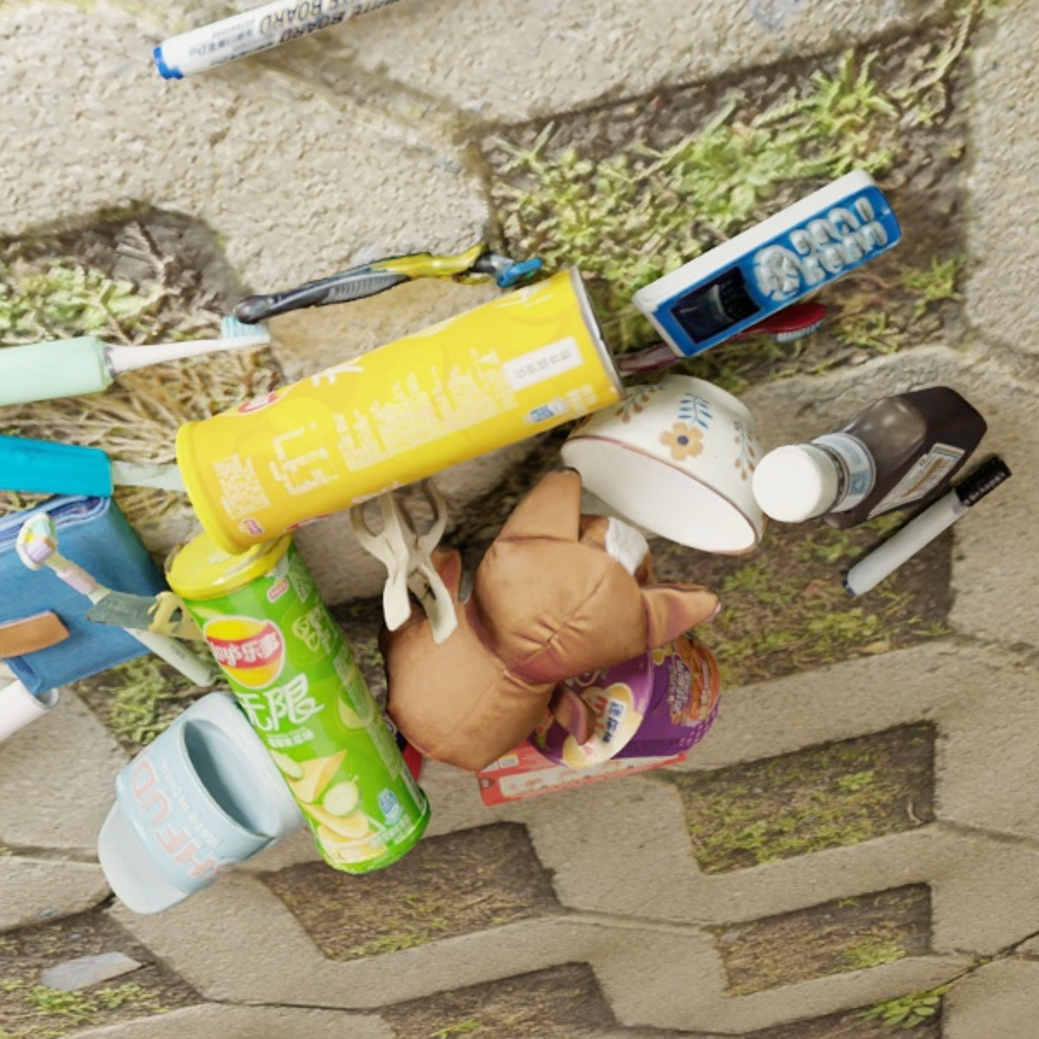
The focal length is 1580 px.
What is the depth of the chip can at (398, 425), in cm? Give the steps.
Opposite edges: (187, 494), (600, 332)
Physical size across the view ≈ 21.6 cm
Size in the image = √((600 - 187)² + (494 - 332)²) = 444 px
Depth = focal length × physical size / size in the image = 1580 × 21.6 / 444 = 76.9 cm
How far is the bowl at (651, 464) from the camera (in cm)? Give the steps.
Opposite edges: (561, 451), (762, 451)
Physical size across the view ≈ 10.5 cm
Size in the image = 762 - 561 = 201 px
Depth = focal length × physical size / size in the image = 1580 × 10.5 / 201 = 82.5 cm
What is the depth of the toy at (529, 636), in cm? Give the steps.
Opposite edges: (386, 708), (643, 539)
Physical size across the view ≈ 17.5 cm
Size in the image = √((643 - 386)² + (708 - 539)²) = 308 px
Depth = focal length × physical size / size in the image = 1580 × 17.5 / 308 = 89.8 cm
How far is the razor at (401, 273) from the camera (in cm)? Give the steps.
Opposite edges: (238, 304), (543, 261)
Physical size across the view ≈ 14.3 cm
Size in the image = √((543 - 238)² + (304 - 261)²) = 308 px
Depth = focal length × physical size / size in the image = 1580 × 14.3 / 308 = 73.4 cm
